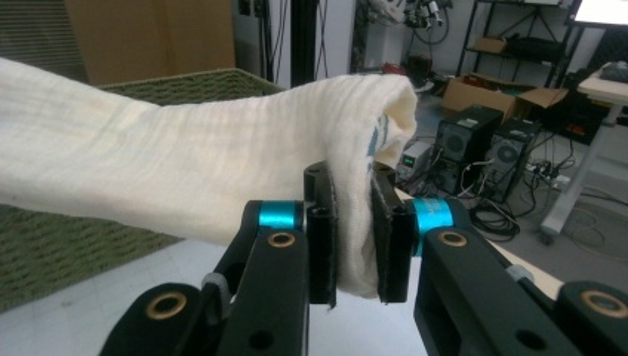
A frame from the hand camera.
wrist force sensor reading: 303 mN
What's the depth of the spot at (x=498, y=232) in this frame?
Approximately 4.6 feet.
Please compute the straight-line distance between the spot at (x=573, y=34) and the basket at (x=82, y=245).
Approximately 10.1 feet.
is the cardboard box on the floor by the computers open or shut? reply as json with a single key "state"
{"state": "open"}
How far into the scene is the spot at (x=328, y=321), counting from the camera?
Approximately 0.9 feet.
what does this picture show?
a robot gripper holding a cream cloth in front of a green woven basket, in a messy workspace with computers and cables on the floor.
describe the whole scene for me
a black gripper with shiny blue parts is pinching a cream-coloured cloth that stretches off to the left, with a green woven basket behind it. the white surface below is partly hidden by the gripper. in the background there's a cluttered room with black computer towers, tangled cables, a cardboard box, shelving and a desk.
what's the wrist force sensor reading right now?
the wrist force sensor reads 303 mN.
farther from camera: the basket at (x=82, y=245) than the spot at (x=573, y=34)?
No.
